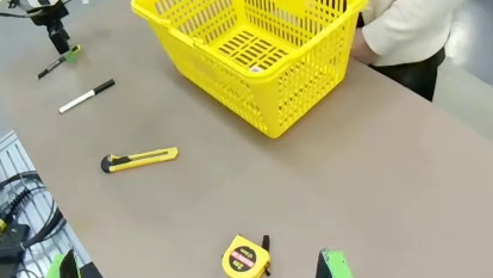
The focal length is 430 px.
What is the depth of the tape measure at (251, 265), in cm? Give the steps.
True size ≈ 6.7 cm
Opposite edges: (224, 252), (267, 273)
Apparent size = √((267 - 224)² + (273 - 252)²) = 48 px
Depth = focal length × true size / apparent size = 430 × 6.7 / 48 = 60.0 cm
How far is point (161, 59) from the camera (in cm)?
93.6
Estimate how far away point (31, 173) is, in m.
1.01
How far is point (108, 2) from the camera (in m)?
1.16
